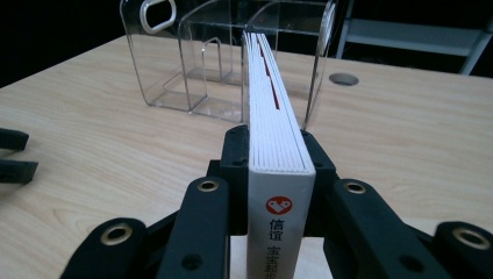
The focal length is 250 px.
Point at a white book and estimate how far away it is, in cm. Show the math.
Position in the image: (281, 169)
Endpoints: (249, 155), (309, 155)
Apparent span = 309 − 249 = 60 px
Physical span ≈ 1.7 cm
Distance = focal length × physical span ÷ apparent span = 250 × 1.7 ÷ 60 = 7.1 cm
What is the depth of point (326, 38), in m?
0.28
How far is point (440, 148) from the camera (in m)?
0.30
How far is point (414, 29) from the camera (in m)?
1.51
